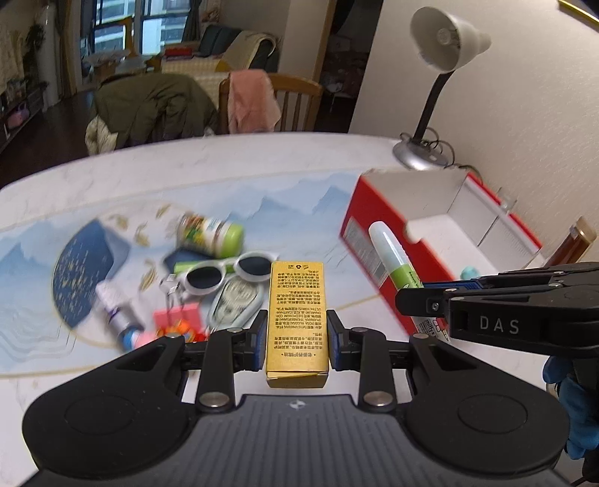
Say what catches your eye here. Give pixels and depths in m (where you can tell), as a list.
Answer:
- glue stick (393,258): 0.188 m
- yellow carton (297,318): 0.136 m
- red box (390,218)
- desk lamp (427,112): 0.612 m

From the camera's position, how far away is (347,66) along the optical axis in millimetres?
3203

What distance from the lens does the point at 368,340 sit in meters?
0.095

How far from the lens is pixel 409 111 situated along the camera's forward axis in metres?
0.907

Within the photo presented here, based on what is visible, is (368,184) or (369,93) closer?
(368,184)

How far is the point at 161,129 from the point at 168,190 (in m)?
0.849

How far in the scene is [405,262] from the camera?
18.4 cm

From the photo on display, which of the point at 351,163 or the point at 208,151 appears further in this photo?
the point at 351,163

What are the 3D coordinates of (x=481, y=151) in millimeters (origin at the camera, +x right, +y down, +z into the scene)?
(569, -304, 686)

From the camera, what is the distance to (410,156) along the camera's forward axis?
634 mm

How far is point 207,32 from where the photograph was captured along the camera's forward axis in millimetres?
2982

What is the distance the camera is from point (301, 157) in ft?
1.872

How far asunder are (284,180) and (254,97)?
0.733 m

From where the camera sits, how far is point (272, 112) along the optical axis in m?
1.108

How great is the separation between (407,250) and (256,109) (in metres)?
1.002

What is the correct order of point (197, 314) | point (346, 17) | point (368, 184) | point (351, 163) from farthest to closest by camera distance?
point (346, 17) → point (351, 163) → point (368, 184) → point (197, 314)

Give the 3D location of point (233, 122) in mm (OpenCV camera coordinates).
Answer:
(-256, -522, 1047)

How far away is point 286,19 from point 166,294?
206.2 centimetres
